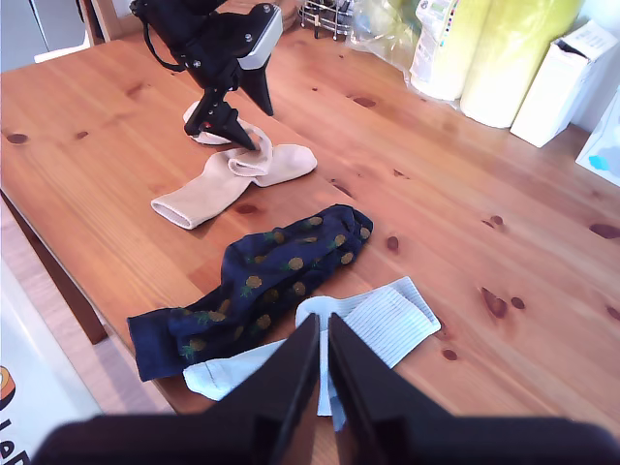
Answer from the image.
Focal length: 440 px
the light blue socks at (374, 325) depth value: 43.0 centimeters.
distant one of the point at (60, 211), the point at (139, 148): The point at (139, 148).
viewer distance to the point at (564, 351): 44.3 centimeters.
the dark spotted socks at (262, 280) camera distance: 42.6 centimeters.
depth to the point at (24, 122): 64.8 centimeters.
